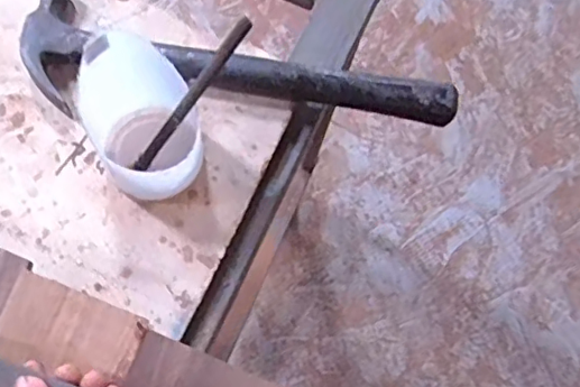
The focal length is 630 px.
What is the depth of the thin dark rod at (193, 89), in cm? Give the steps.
Edges: (249, 18), (137, 170)
Actual size ~ 15.6 cm
Size in pixels = sqrt((249 - 137)**2 + (170 - 18)**2) = 189 px
Distance = focal length * actual size / size in pixels = 630 * 15.6 / 189 = 52.0 cm
